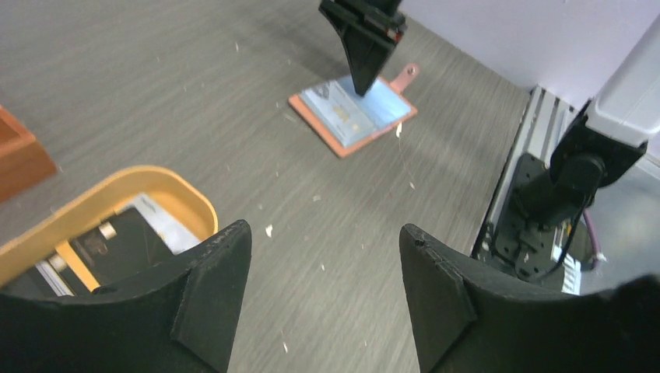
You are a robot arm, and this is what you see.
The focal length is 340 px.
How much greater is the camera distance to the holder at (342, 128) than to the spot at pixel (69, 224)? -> 6.4 in
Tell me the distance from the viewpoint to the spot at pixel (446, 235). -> 15.2 in
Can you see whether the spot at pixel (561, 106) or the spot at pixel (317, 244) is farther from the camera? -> The spot at pixel (561, 106)
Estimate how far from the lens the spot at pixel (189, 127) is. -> 14.4 in
